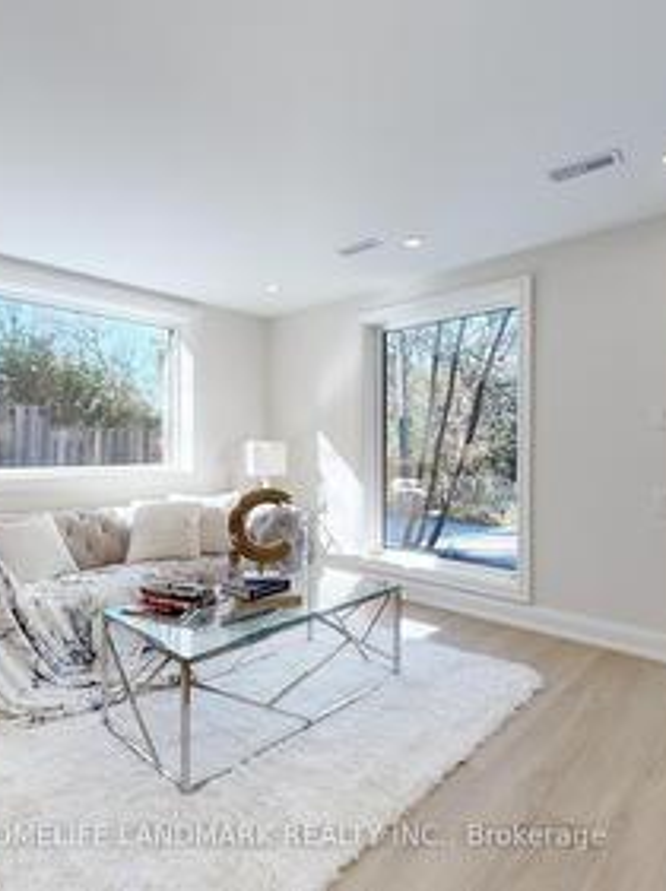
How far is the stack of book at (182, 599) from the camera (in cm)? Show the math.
Edges: (139, 598), (215, 598)
Physical size ≈ 30.5 cm
Size in the image = 215 - 139 = 76 px
Focal length ≈ 620 px
Distance from the camera = focal length × physical size / size in the image = 620 × 30.5 / 76 = 248.8 cm
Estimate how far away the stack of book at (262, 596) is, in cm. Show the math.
Edges: (222, 610), (300, 591)
Physical size ≈ 33.6 cm
Size in the image = √((300 - 222)² + (610 - 591)²) = 80 px
Distance from the camera = focal length × physical size / size in the image = 620 × 33.6 / 80 = 260.4 cm
